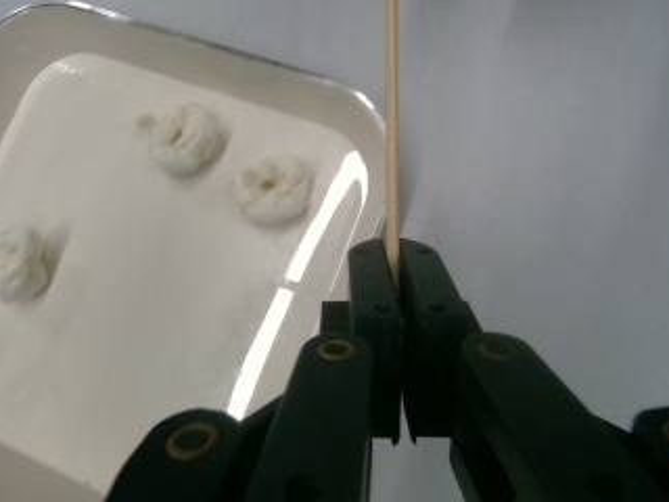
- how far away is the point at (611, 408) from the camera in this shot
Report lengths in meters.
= 0.128
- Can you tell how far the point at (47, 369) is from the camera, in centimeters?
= 15.0
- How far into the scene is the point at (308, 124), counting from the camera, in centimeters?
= 15.1
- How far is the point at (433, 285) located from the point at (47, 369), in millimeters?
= 136
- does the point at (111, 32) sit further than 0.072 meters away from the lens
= Yes.
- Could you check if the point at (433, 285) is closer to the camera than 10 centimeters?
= Yes.
